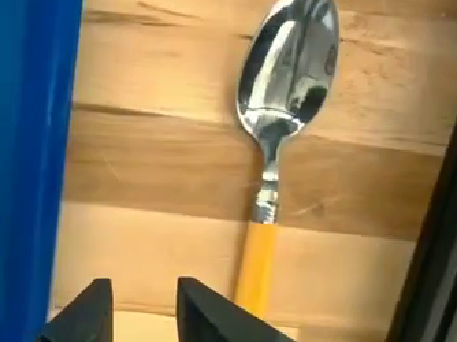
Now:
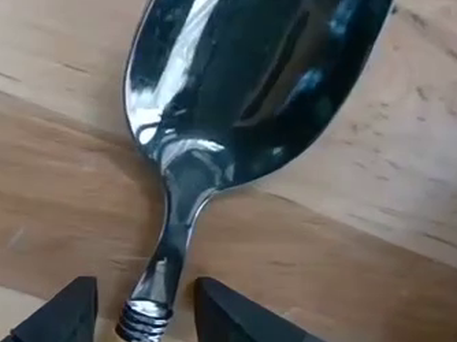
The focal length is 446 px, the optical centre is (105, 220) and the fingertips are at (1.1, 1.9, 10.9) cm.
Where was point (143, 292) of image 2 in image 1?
[261, 198]
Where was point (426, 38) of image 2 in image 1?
[360, 48]
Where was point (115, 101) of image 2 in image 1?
[229, 109]
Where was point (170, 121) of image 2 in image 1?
[257, 110]
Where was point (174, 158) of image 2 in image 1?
[263, 128]
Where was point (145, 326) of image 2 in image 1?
[267, 212]
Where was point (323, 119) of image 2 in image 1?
[325, 93]
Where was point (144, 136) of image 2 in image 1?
[247, 121]
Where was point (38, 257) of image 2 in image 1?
[205, 195]
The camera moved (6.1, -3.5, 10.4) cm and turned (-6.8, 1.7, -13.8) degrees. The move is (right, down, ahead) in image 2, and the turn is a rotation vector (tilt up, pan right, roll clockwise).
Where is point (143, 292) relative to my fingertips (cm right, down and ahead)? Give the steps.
In image 1: (261, 198)
Lens distortion: small
Corrected for the turn = (261, 198) rotated by (6.8, -1.7, 13.8) degrees = (255, 182)
Shift in x = 255 − 143 = 112 px
Pixels from centre = 255 − 105 = 150 px
Depth = (focal length × move right − pixels from centre × move ahead) / shift = (446 × 6.1 − 150 × 10.4) / 112 = (2720.6 − 1560) / 112 = 1160.6 / 112 = 10.4 cm
Right of the camera = (x − centre x) × depth / focal length = (143 − 105) × 10.4 / 446 = 0.9 cm
Down from the camera = (y − centre y) × depth / focal length = (292 − 220) × 10.4 / 446 = 1.7 cm
From the fingertips = (right, down, depth) − fingertips = (0.9, 1.7, 10.4) − (1.1, 1.9, 10.9) = (-0.2, -0.2, -0.5) cm
Between the fingers? yes
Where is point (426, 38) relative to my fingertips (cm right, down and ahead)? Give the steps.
In image 1: (360, 48)
Lens distortion: small
Corrected for the turn = (360, 48) rotated by (6.8, -1.7, 13.8) degrees = (395, 56)
Shift in x = 395 − 426 = -31 px
Pixels from centre = 395 − 105 = 290 px
Depth = (focal length × move right − pixels from centre × move ahead) / shift = (446 × 6.1 − 290 × 10.4) / (-31) = (2720.6 − 3016) / (-31) = -295.4 / (-31) = 9.5 cm
Right of the camera = (x − centre x) × depth / focal length = (426 − 105) × 9.5 / 446 = 6.8 cm
Down from the camera = (y − centre y) × depth / focal length = (38 − 220) × 9.5 / 446 = -3.9 cm
From the fingertips = (right, down, depth) − fingertips = (6.8, -3.9, 9.5) − (1.1, 1.9, 10.9) = (5.7, -5.8, -1.4) cm
Between the fingers? no
